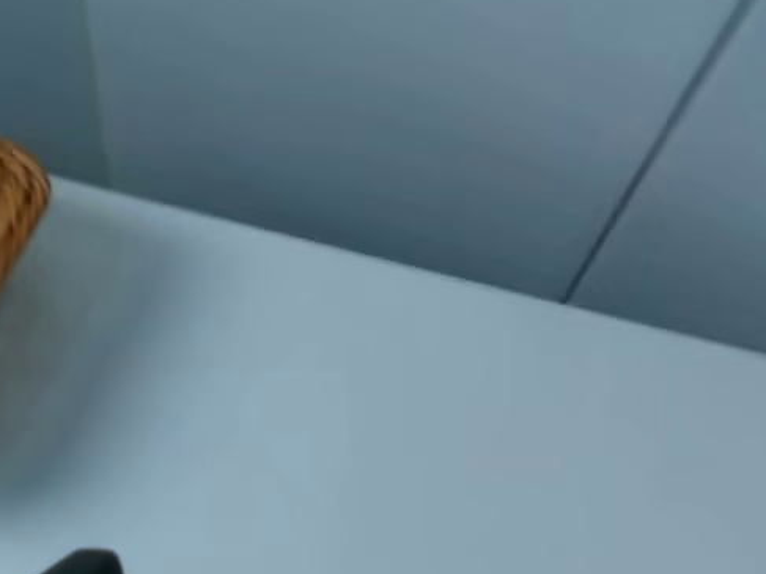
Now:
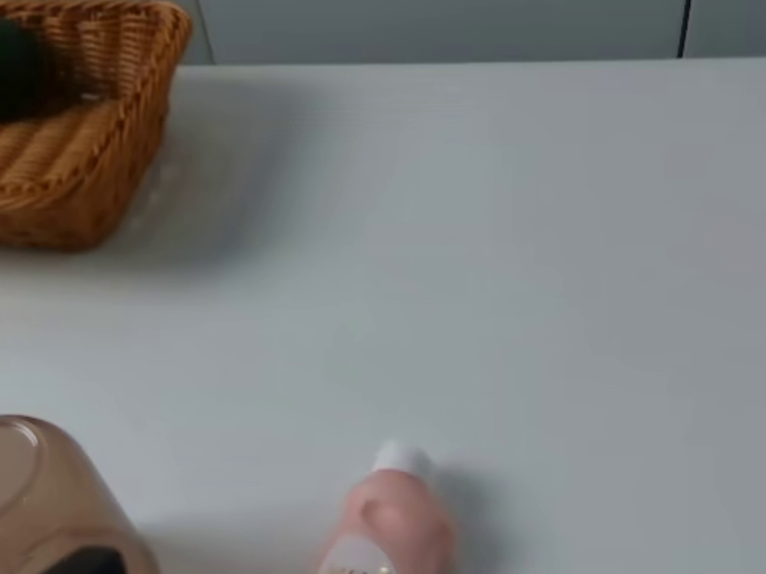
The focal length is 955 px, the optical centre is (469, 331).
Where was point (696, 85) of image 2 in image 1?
[586, 371]
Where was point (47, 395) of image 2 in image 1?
out of view
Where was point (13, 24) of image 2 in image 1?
out of view
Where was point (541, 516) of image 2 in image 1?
out of view
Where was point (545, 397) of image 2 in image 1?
out of view
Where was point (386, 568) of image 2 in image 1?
out of view
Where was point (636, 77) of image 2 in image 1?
[532, 343]
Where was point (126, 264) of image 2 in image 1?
out of view
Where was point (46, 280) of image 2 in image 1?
out of view
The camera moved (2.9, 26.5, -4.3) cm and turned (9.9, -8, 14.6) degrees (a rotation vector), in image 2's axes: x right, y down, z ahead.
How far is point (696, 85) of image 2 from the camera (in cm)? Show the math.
In image 1: (586, 371)
Lens distortion: small
With the camera's turn undone = (586, 371) rotated by (-9.9, 8, -14.6) degrees = (756, 491)
Disparity in y = 491 - 85 = 406 px
Pixels from centre = 491 - 331 = 160 px
Depth = (focal length × move down - pixels from centre × move ahead) / disparity = (955 × 26.5 - 160 × (-4.3)) / 406 = (25307.5 - (-688)) / 406 = 25995.5 / 406 = 64.0 cm
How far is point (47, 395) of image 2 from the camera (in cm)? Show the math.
In image 1: out of view, so can't triangulate
Depth ≈ 47.0 cm
